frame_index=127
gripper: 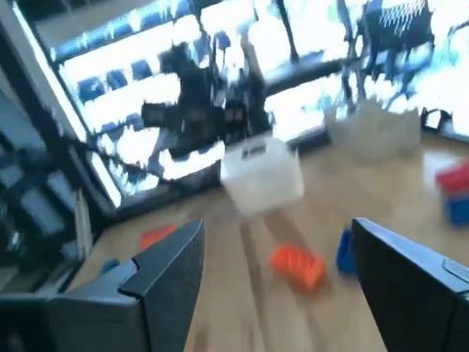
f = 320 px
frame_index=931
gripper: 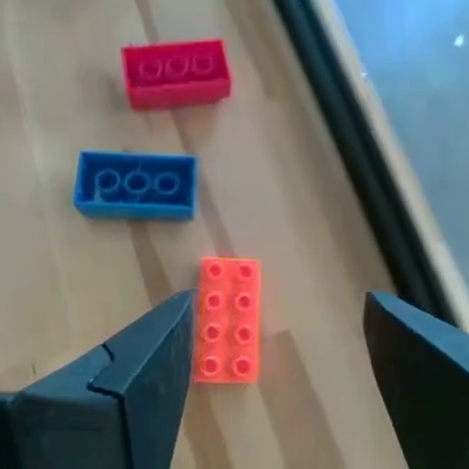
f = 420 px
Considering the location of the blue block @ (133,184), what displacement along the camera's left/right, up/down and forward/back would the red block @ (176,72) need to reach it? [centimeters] Left: 2.0 cm, then down: 7.3 cm, then back: 2.4 cm.
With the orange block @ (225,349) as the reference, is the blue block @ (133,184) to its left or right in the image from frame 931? Left.
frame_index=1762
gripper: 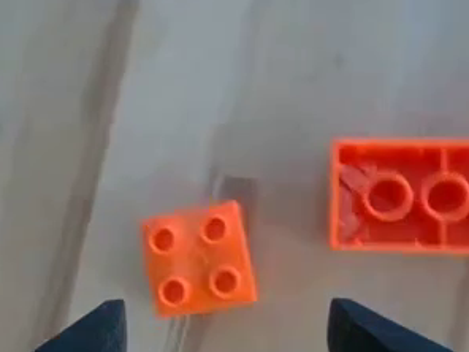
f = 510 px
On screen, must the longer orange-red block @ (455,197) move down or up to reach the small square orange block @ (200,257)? Down.
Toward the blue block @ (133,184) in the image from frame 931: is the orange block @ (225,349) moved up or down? Up.
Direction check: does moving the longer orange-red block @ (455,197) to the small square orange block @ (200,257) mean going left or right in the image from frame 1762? Left.
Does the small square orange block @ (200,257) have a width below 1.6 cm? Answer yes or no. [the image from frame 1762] No.
